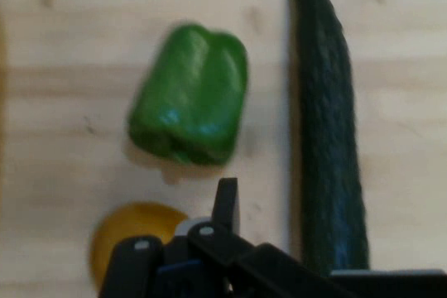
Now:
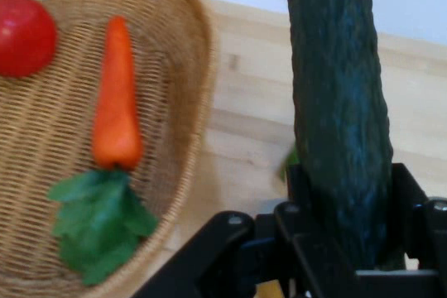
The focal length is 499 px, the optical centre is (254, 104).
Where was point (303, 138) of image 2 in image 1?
moved
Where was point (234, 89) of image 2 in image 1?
[52, 34]
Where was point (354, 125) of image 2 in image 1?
moved
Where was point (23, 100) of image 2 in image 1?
out of view
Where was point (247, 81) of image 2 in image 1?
[69, 18]
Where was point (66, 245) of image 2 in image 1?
out of view
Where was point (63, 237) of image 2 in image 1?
out of view
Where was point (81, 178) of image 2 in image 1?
out of view
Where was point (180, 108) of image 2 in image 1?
out of view
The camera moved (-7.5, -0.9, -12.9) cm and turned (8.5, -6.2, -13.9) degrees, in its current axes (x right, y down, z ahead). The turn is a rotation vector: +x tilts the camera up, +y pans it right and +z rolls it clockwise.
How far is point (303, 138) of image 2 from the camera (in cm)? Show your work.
In image 1: it moved, so can't triangulate
Depth ≈ 16.3 cm
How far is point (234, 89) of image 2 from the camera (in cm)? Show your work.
In image 1: (52, 34)
Lens distortion: small
Without the rotation = (52, 34) rotated by (-8.5, 6.2, 13.9) degrees = (127, 71)
Shift in x = 127 - 234 = -107 px
Pixels from centre = 127 - 254 = -127 px
Depth = (focal length · move right - pixels from centre · move ahead) / shift = (499 · (-7.5) - (-127) · (-12.9)) / (-107) = (-3742.5 - 1638.3) / (-107) = -5380.8 / (-107) = 50.3 cm
